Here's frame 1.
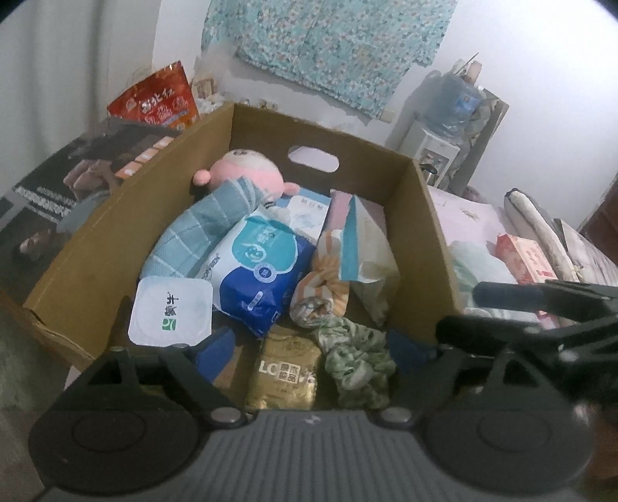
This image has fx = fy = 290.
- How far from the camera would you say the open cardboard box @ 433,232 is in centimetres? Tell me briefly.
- 27.2 cm, roughly.
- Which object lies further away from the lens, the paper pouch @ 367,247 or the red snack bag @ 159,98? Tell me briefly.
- The more distant is the red snack bag.
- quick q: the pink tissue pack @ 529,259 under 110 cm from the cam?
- yes
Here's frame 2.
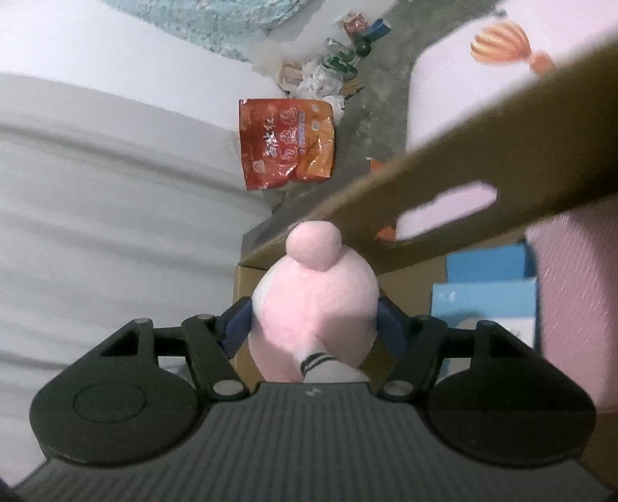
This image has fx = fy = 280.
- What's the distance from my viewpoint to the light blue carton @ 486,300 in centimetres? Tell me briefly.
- Depth: 16.2 cm.
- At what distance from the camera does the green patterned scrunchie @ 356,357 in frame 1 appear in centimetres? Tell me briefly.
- Its depth is about 23.2 cm.
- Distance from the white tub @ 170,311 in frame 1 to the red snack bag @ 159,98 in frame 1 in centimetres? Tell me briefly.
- Around 134.6 cm, point to point.
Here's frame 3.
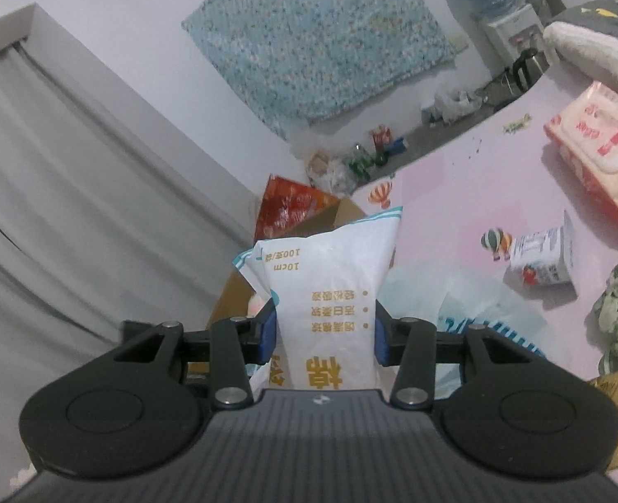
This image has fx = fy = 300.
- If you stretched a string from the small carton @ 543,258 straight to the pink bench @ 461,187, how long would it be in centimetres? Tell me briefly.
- Around 25.1 cm.
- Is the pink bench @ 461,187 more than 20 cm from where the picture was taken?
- yes
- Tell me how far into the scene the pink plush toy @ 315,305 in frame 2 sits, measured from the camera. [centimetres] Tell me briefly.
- Around 12.1 cm.
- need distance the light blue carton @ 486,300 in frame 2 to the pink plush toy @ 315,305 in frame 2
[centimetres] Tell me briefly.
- Close to 11.8 cm.
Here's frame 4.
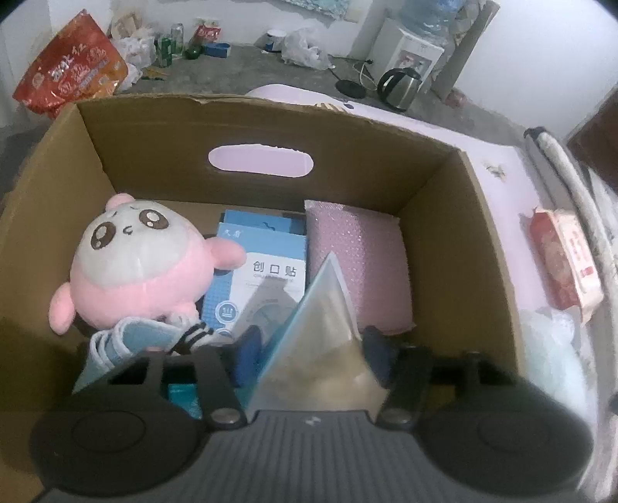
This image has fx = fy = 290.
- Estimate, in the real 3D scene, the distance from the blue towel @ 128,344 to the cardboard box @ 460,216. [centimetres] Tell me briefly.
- Around 21.9 cm, point to point.
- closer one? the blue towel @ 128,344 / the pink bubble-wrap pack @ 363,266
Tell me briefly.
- Looks like the blue towel.
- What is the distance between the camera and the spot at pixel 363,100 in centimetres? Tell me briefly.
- Somewhere near 117.6 cm.
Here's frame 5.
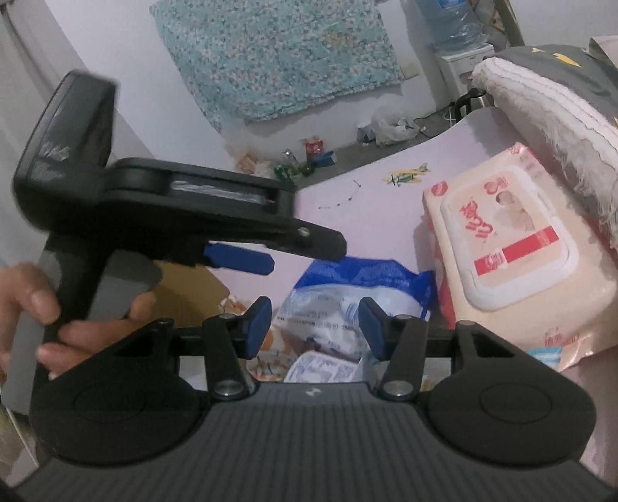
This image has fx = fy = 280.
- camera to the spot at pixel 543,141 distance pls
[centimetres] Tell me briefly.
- The depth is 18.7 cm.
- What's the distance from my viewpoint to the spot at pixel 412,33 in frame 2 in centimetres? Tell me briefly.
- Roughly 94.5 cm from the viewpoint.
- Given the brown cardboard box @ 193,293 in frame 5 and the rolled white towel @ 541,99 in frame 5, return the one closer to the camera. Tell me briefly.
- The nearer one is the rolled white towel.
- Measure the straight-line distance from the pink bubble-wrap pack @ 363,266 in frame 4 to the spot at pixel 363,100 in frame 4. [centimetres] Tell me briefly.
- About 124.5 cm apart.
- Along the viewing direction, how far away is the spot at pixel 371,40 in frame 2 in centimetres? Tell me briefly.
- 119.0 cm from the camera.
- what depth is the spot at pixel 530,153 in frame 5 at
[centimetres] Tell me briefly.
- It's about 19.8 cm away.
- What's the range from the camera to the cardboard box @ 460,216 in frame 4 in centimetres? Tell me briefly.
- 18.5 cm from the camera.
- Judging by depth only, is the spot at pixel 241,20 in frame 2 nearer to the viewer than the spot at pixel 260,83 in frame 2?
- yes
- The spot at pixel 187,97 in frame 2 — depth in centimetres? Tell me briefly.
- Its depth is about 119.0 cm.
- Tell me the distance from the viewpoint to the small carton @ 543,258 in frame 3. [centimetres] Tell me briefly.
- That's 22.0 cm.
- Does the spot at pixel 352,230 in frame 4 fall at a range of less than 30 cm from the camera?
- yes
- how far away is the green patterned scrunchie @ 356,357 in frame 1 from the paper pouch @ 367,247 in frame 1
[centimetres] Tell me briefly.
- About 10.1 cm.
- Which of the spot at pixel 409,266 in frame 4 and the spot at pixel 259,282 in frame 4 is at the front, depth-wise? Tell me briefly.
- The spot at pixel 259,282 in frame 4, it seems.
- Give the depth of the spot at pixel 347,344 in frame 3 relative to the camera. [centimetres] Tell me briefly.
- About 13.4 cm.
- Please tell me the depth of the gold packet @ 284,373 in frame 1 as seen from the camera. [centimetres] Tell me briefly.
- Around 22.0 cm.
